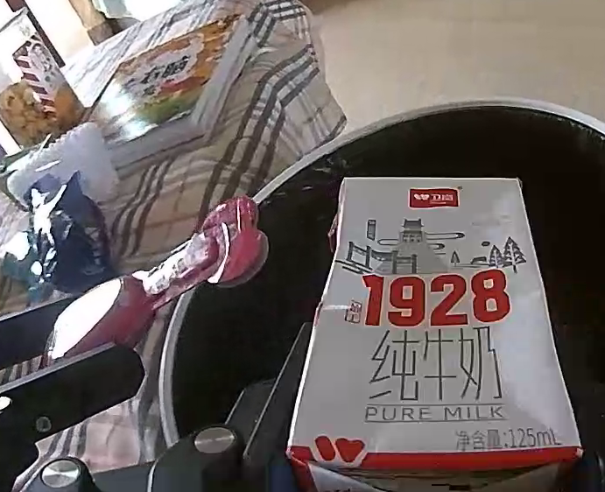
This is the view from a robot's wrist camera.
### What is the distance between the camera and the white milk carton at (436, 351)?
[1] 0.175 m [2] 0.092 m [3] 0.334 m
[2]

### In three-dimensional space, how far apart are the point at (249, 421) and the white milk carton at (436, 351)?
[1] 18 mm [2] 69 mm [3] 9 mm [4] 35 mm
[4]

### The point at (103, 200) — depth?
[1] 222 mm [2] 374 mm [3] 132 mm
[2]

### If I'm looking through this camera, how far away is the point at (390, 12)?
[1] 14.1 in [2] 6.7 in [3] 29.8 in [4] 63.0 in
[4]

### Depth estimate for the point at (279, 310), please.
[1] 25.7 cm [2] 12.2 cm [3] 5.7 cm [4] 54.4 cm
[1]

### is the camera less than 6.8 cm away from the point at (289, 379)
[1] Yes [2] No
[2]

